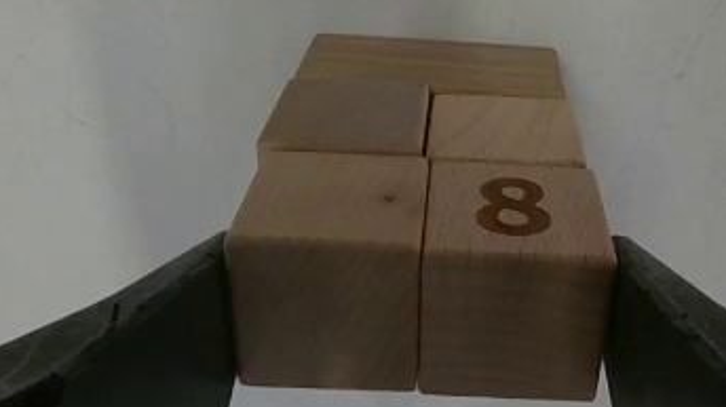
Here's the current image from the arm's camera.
the block at column 323, row 235 width, estimated: 0.029m
the block at column 323, row 235 depth value: 0.128m
lens-to-plain cube at column 473, row 129 distance: 0.160m
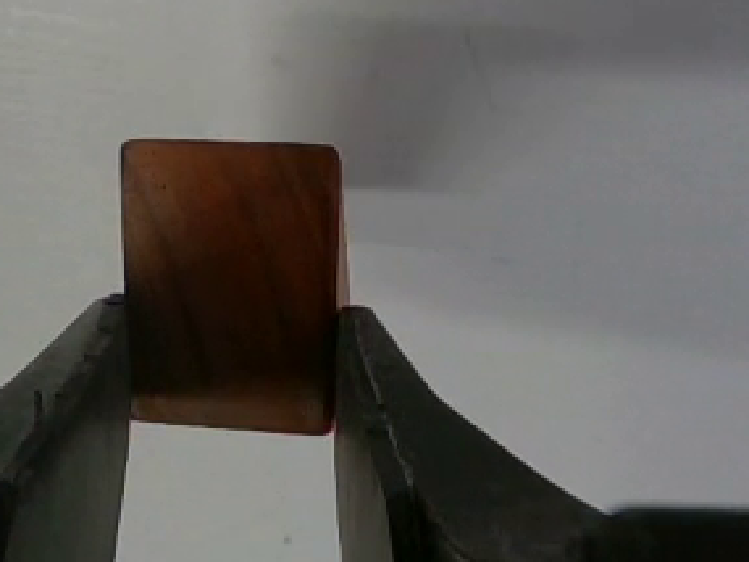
the block at column 229, row 224 depth value: 0.138m
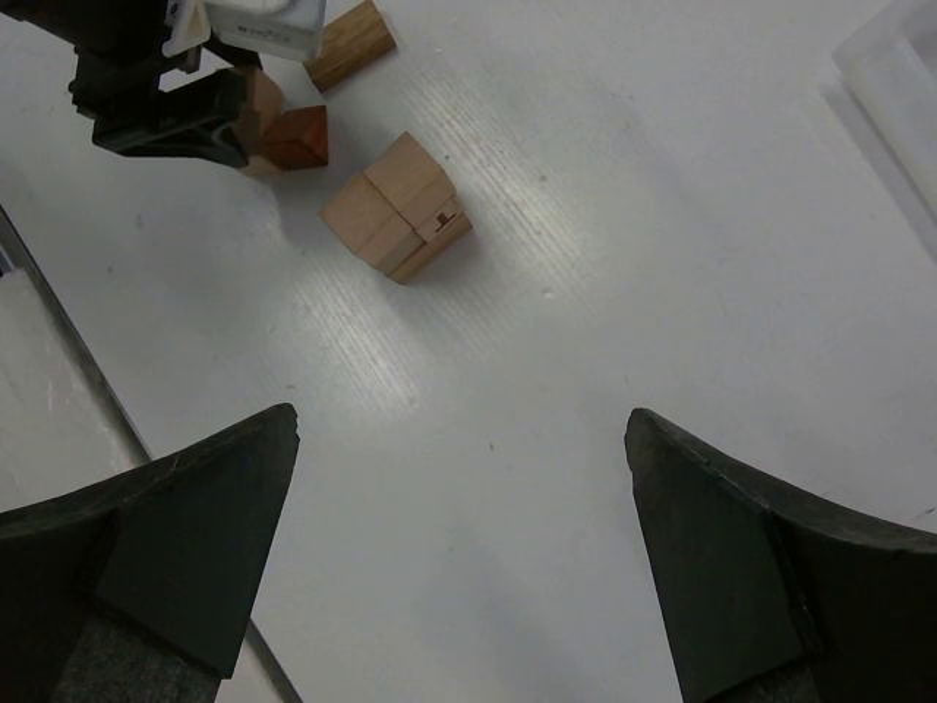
the block at column 295, row 145 depth value: 0.348m
